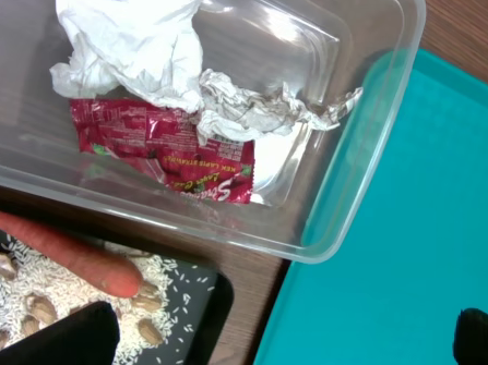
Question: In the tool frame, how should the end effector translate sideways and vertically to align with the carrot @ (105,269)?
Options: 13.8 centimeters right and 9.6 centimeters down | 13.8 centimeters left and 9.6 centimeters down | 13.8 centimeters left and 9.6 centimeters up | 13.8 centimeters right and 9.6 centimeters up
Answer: 13.8 centimeters left and 9.6 centimeters down

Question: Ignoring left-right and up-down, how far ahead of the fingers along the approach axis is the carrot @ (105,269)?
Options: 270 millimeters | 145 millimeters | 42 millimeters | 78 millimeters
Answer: 145 millimeters

